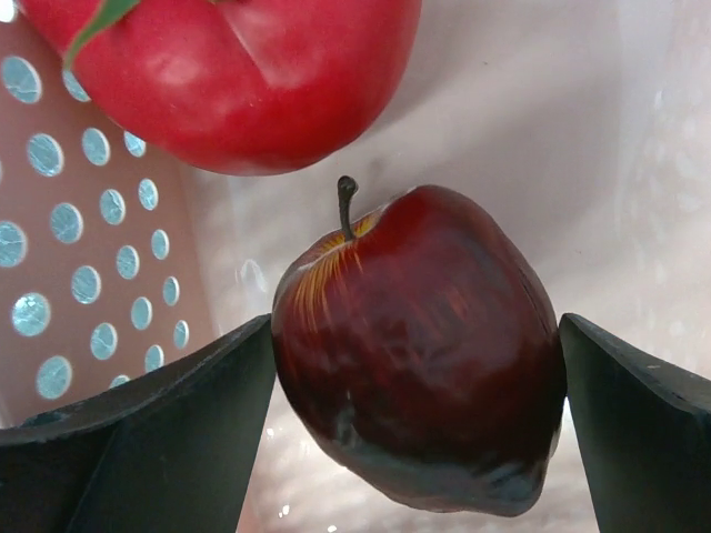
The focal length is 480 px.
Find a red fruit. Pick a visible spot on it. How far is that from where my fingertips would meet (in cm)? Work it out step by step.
Where the fingertips would meet: at (417, 328), depth ~ 14.9 cm
Red fruit: at (418, 343), depth ~ 10.7 cm
Forward = object depth - fingertip depth = 10.7 - 14.9 = -4.2 cm
Right of the fingertips ~ 0.1 cm
Down from the fingertips ~ -0.2 cm
Straight-line distance = sqrt(forward**2 + right**2 + down**2) = sqrt((-4.2)**2 + 0.1**2 + (-0.2)**2) = 4.2 cm
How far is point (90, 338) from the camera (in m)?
0.111
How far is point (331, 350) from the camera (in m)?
0.110
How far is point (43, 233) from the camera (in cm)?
9.9
